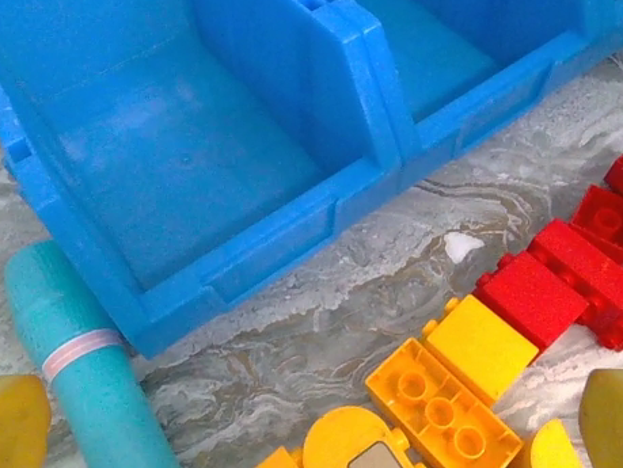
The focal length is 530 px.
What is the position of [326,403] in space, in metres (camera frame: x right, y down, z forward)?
(0.007, 0.081, 0.262)

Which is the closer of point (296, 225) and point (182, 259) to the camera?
point (296, 225)

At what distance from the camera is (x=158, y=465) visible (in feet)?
0.735

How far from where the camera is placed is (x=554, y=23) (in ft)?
1.022

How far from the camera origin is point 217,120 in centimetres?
35.2

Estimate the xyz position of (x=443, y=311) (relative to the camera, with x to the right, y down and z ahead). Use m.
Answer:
(0.069, 0.040, 0.282)

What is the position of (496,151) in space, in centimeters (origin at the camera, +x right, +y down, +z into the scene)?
(11.6, -5.2, 33.3)

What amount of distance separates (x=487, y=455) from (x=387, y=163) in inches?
5.36

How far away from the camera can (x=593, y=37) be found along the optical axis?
0.987ft

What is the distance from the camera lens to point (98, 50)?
0.363 meters

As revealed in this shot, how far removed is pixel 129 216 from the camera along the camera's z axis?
0.316 metres

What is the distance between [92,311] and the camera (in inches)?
9.91

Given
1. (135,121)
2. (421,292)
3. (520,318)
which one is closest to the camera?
(520,318)

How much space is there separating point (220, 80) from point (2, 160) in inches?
6.15

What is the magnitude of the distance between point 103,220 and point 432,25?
271 millimetres

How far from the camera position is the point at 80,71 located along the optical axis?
36.6 cm

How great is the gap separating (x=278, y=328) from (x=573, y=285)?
0.147 metres

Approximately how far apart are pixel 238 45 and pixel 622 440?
0.307 m

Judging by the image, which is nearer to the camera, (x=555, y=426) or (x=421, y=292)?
(x=555, y=426)

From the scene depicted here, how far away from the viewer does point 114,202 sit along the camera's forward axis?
322 millimetres

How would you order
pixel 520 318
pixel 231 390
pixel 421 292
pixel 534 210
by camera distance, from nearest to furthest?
1. pixel 520 318
2. pixel 231 390
3. pixel 421 292
4. pixel 534 210

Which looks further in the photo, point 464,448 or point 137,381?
point 137,381

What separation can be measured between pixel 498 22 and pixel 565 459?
0.264m
